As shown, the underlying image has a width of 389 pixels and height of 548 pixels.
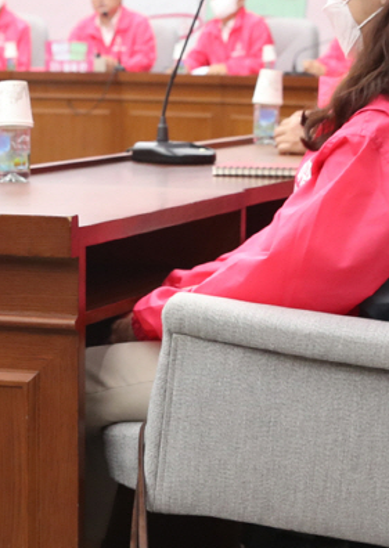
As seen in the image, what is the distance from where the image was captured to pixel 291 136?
3.26 metres

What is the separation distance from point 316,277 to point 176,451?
0.31m

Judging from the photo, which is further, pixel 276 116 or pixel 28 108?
pixel 276 116

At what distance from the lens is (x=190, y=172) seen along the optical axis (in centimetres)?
277

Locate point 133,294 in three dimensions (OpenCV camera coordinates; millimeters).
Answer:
(-103, 35, 2196)

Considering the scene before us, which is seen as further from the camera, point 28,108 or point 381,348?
point 28,108

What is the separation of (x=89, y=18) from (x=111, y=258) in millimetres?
5839

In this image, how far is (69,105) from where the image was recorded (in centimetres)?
669

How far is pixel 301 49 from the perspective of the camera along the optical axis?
7307 millimetres

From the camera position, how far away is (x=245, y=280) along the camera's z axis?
1752 mm

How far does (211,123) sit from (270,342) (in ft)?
15.4

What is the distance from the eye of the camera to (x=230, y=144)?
150 inches

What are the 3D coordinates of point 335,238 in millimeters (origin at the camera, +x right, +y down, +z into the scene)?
(184, -46, 1674)

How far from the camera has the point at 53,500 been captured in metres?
1.81

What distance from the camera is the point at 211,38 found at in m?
7.55

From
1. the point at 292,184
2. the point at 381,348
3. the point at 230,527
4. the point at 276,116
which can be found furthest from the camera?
the point at 276,116

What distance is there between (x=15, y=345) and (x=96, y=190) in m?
0.47

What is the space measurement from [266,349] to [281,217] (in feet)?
0.61

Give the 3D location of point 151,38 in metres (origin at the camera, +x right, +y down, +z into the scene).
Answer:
(-0.25, -1.43, 7.98)

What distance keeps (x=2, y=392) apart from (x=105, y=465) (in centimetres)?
22

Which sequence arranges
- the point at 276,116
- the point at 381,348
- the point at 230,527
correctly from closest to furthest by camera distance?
the point at 381,348
the point at 230,527
the point at 276,116

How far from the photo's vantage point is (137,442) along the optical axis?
1804 mm

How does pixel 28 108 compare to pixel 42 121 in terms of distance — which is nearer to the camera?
pixel 28 108
